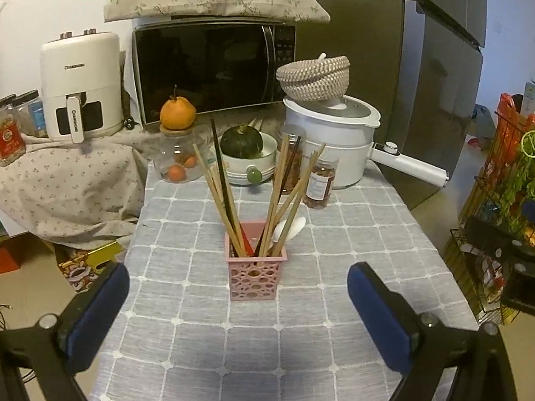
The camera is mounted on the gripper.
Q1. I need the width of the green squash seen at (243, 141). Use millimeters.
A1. Roughly 100 millimeters.

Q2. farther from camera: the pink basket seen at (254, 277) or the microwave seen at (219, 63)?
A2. The microwave.

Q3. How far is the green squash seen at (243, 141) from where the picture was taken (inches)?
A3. Roughly 22.9 inches.

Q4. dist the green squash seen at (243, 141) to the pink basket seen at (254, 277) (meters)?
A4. Roughly 0.336 meters.

